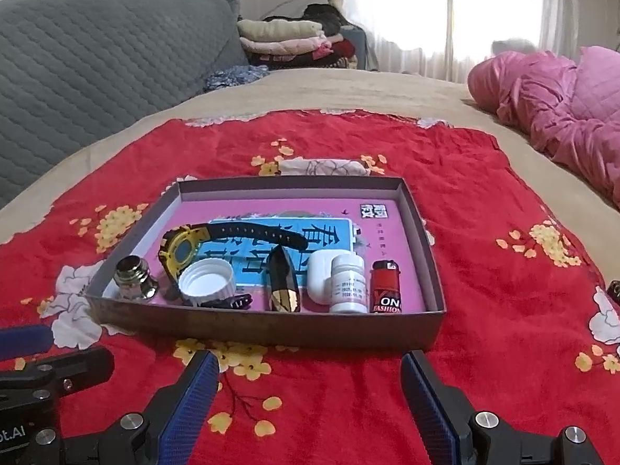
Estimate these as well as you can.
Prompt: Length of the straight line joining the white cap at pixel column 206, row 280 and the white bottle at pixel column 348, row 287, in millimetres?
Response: approximately 128 mm

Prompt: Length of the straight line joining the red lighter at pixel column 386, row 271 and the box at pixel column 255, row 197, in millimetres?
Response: approximately 210 mm

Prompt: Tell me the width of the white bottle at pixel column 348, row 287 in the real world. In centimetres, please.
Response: approximately 2.5 cm

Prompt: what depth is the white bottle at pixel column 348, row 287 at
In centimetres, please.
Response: approximately 22.0 cm

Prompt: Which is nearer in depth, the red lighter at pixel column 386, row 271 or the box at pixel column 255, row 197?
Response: the red lighter

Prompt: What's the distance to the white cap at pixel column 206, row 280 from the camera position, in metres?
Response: approximately 0.273 m

